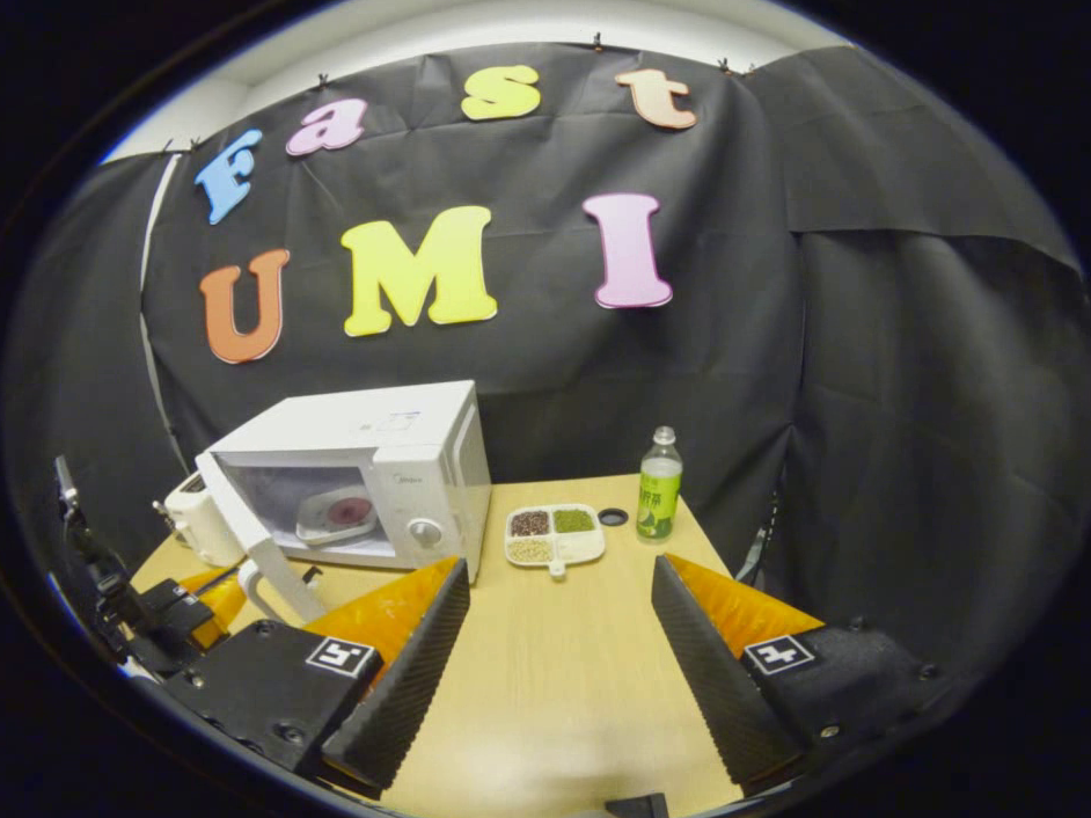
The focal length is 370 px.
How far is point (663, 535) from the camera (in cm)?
55.5
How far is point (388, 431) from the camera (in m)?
0.459
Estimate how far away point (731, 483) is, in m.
0.936
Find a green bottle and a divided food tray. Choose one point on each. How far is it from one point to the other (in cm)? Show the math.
Green bottle: at (664, 461), depth ~ 51.9 cm
Divided food tray: at (540, 546), depth ~ 56.0 cm
Difference across the image ~ 24.1 cm
Depth difference = 56.0 - 51.9 = 4.1 cm
Total distance = sqrt(difference across the image**2 + depth difference**2) = sqrt(24.1**2 + 4.1**2) = 24.4 cm
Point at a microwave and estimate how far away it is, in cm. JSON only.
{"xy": [344, 482], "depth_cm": 59.9}
